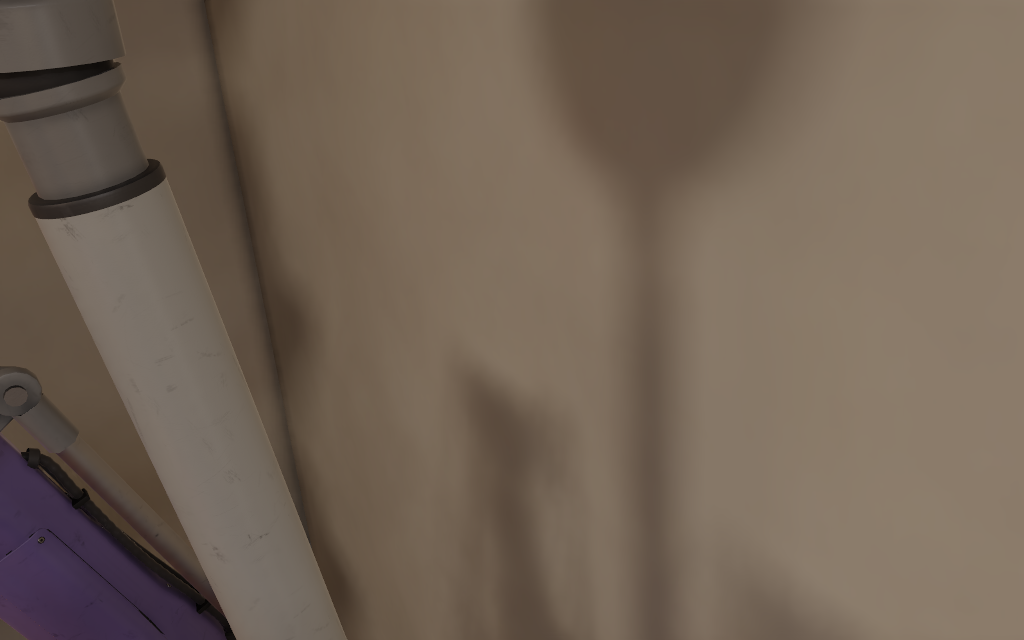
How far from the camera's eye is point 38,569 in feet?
1.693

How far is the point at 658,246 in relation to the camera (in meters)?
0.609

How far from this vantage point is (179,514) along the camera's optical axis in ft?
1.317

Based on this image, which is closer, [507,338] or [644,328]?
[644,328]

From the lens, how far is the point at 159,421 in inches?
14.52

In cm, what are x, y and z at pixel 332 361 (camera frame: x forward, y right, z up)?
(145.6, -30.8, -7.1)

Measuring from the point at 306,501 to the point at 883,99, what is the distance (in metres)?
1.774

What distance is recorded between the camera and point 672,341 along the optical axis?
2.046 feet

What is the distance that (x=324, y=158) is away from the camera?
1.206 metres

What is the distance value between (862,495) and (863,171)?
193 millimetres

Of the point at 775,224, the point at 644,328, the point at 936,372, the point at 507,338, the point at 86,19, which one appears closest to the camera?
the point at 86,19

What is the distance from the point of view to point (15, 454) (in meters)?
0.510

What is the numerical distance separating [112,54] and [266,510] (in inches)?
8.38

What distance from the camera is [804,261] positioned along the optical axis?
0.496 m

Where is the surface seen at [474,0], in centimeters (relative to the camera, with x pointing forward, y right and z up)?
(73.9, -3.3, 27.8)

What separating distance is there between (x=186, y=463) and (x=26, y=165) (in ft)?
0.461

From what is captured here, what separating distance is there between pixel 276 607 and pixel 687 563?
1.211 ft

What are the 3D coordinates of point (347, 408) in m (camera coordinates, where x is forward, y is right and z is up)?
(1.452, -0.281, -0.151)

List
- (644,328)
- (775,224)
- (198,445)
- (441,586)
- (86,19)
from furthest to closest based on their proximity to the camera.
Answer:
(441,586) > (644,328) > (775,224) > (198,445) > (86,19)

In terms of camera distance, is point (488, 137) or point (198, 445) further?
point (488, 137)

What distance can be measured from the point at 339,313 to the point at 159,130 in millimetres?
582

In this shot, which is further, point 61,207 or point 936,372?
point 936,372

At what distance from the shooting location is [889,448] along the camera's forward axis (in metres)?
0.478
